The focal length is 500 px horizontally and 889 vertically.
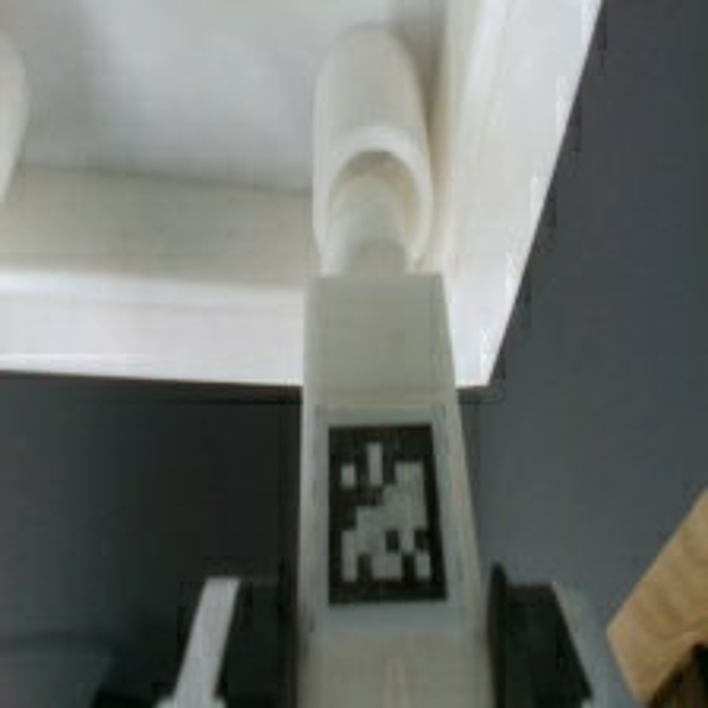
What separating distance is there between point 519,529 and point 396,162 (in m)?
0.189

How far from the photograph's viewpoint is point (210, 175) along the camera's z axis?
163mm

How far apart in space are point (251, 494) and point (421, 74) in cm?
15.7

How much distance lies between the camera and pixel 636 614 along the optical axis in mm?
1674

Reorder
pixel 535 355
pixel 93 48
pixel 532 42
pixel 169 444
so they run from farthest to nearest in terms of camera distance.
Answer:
1. pixel 169 444
2. pixel 535 355
3. pixel 93 48
4. pixel 532 42

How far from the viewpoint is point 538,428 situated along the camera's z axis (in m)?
0.238

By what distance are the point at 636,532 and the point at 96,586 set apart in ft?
1.032

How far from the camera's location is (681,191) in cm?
17.6

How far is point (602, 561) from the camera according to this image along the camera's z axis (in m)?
0.303

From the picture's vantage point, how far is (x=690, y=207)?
0.179 meters

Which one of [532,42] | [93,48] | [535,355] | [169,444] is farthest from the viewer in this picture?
[169,444]

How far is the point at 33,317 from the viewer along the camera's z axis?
15.4 centimetres

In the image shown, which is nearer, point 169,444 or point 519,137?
point 519,137

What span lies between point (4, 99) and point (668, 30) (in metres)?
0.189

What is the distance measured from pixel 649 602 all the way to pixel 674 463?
5.421ft

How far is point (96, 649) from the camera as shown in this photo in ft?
1.103

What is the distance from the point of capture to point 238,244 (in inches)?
6.20

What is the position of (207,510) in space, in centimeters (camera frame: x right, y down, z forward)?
(-8.0, 4.8, 26.2)

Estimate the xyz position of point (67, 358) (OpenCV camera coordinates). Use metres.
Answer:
(-0.094, 0.002, 0.163)

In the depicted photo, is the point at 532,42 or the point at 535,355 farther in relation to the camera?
the point at 535,355

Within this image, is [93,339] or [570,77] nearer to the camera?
[570,77]

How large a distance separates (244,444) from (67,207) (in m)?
0.102

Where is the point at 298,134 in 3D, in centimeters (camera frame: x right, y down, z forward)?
(-1.9, -3.8, 15.8)
